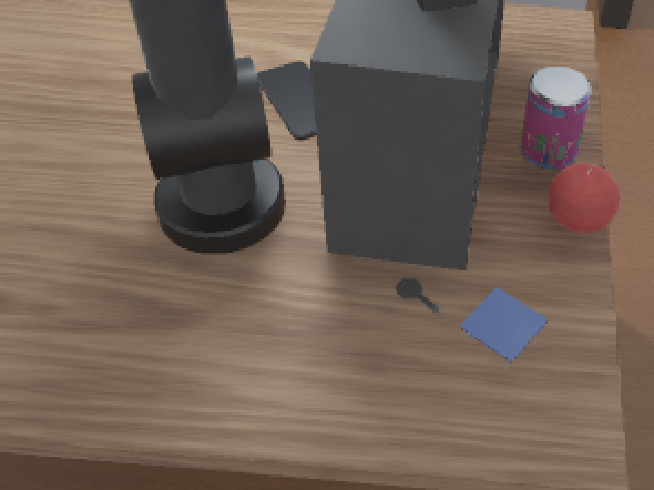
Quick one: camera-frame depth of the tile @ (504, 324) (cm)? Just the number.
85.6
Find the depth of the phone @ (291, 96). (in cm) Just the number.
110.7
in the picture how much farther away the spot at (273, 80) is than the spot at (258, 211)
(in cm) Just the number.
19.2
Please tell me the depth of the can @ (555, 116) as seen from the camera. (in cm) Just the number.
93.6
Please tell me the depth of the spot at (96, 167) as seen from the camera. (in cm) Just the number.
104.9
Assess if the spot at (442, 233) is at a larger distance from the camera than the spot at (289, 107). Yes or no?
no
